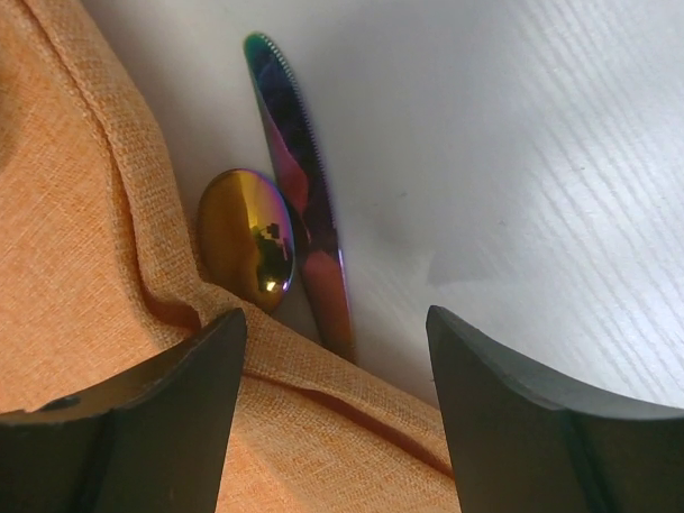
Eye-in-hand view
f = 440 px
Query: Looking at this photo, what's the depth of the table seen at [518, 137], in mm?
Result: 131
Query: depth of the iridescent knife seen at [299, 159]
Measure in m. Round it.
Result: 0.15
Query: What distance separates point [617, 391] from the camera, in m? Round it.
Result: 0.16
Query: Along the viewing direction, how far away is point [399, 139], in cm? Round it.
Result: 14
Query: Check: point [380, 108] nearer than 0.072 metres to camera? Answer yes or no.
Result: no
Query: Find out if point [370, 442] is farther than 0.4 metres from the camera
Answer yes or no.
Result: no
